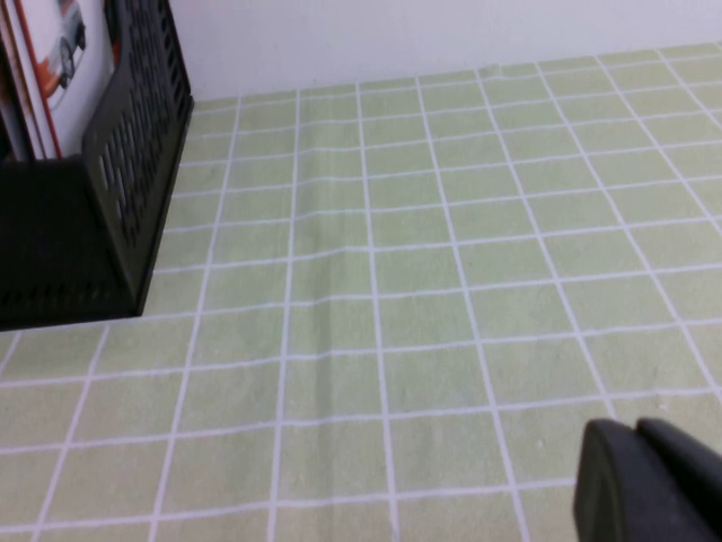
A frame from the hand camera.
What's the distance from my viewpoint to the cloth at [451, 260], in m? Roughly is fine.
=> 0.38 m.
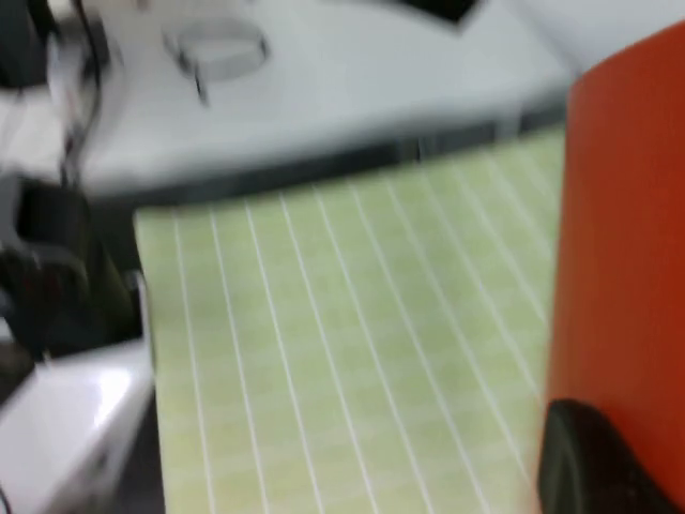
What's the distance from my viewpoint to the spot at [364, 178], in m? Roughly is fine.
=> 0.71 m.
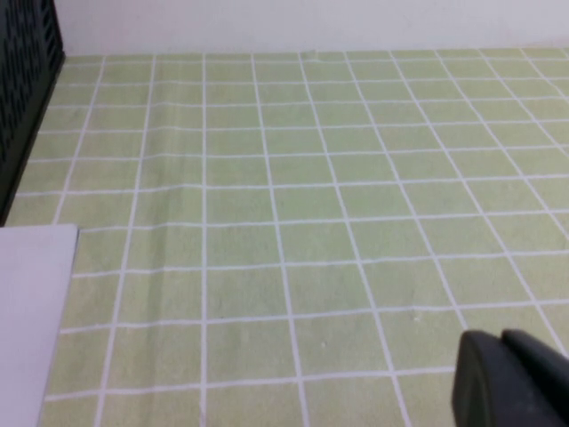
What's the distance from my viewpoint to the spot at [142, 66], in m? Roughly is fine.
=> 0.52 m.
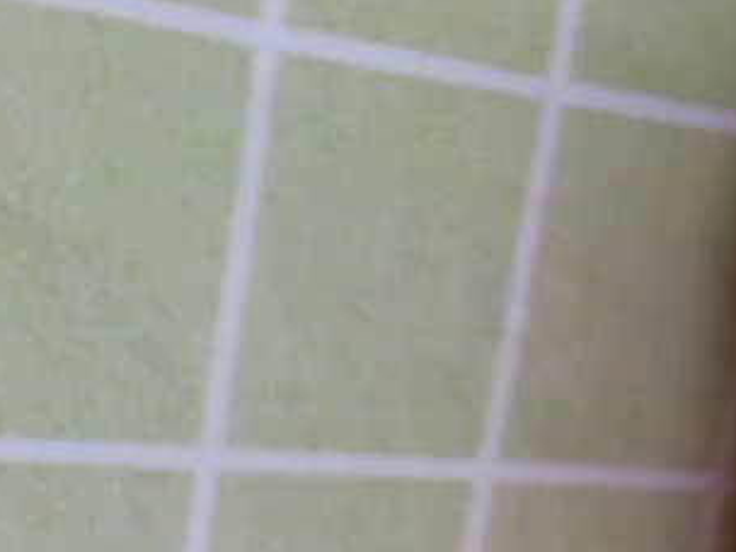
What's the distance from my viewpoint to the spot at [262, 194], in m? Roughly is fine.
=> 0.17 m.
